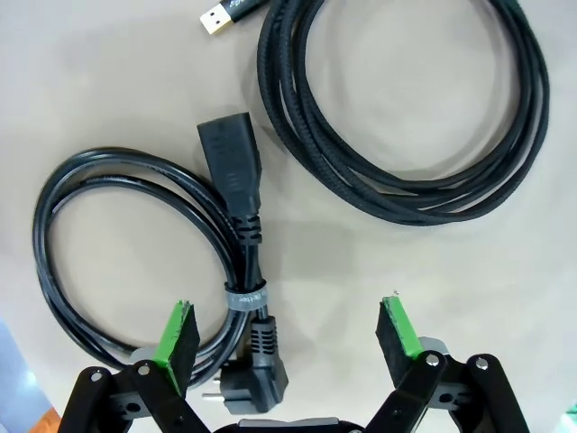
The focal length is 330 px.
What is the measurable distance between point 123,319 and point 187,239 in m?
0.080

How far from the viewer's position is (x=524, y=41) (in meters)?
0.122

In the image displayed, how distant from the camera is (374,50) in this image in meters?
0.137

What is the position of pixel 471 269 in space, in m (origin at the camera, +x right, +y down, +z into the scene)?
(0.112, 0.028, 0.175)

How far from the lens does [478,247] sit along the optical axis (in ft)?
0.559

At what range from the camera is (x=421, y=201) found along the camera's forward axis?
0.151 meters

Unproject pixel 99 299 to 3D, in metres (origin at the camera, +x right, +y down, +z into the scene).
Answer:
(-0.122, 0.051, 0.186)

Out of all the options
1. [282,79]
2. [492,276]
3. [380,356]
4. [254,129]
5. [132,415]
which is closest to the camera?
[132,415]

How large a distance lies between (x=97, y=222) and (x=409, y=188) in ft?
0.559

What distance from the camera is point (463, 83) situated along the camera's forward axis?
0.140 metres

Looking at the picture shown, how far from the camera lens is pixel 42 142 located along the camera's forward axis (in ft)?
0.496

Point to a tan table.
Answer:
[117, 72]

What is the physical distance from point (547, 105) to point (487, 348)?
171mm

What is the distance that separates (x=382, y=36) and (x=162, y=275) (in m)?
0.173

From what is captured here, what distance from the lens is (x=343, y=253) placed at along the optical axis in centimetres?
17.2

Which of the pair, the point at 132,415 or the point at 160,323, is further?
the point at 160,323

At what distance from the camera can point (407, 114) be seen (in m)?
0.147

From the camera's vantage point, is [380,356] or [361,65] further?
[380,356]
